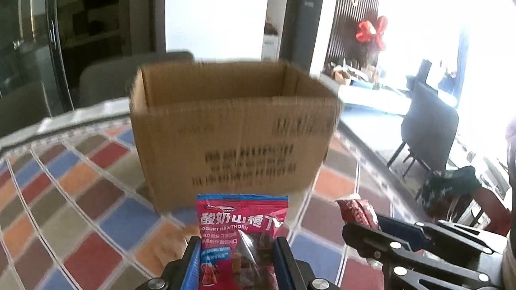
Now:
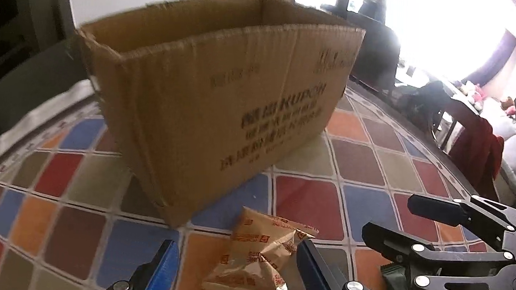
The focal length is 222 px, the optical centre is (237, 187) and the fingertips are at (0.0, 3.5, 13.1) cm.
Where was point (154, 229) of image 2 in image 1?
[147, 210]
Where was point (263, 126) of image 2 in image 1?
[226, 165]
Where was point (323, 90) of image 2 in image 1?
[291, 150]
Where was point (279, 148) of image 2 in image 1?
[249, 188]
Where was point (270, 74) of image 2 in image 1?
[224, 132]
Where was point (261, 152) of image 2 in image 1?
[229, 185]
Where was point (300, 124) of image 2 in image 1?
[269, 174]
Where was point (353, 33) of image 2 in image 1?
[322, 108]
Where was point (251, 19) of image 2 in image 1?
[272, 82]
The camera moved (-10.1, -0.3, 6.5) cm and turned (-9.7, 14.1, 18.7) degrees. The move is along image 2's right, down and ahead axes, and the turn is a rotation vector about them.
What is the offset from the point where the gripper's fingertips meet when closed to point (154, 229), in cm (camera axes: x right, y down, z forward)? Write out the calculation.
Match in image 1: (147, 210)
Lens distortion: small
Corrected for the turn = (147, 210) rotated by (9.7, -14.1, -18.7) degrees = (86, 214)
Parallax in x = 86 - 154 = -68 px
Pixels from centre = 86 - 237 = -151 px
Depth = (focal length * move right - pixels from centre * move ahead) / parallax = (222 * (-10.1) - (-151) * 6.5) / (-68) = (-2242.2 - (-981.5)) / (-68) = -1260.7 / (-68) = 18.5 cm
Right of the camera: about -7.4 cm
Down from the camera: about 3.7 cm
From the fingertips = (right, down, depth) - fingertips = (-7.4, 3.7, 18.5) - (0.0, 3.5, 13.1) = (-7.4, 0.2, 5.4) cm
If I closed now, would that point be between the fingertips? no
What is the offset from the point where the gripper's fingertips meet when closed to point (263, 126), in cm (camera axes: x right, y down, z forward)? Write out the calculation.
Match in image 1: (226, 165)
Lens distortion: small
Corrected for the turn = (226, 165) rotated by (9.7, -14.1, -18.7) degrees = (155, 139)
Parallax in x = 155 - 263 = -108 px
Pixels from centre = 155 - 237 = -82 px
Depth = (focal length * move right - pixels from centre * move ahead) / parallax = (222 * (-10.1) - (-82) * 6.5) / (-108) = (-2242.2 - (-533)) / (-108) = -1709.2 / (-108) = 15.8 cm
Right of the camera: about 1.9 cm
Down from the camera: about -4.5 cm
From the fingertips = (right, down, depth) - fingertips = (1.9, -4.5, 15.8) - (0.0, 3.5, 13.1) = (1.9, -8.0, 2.7) cm
If I closed now, would that point be between the fingertips? no
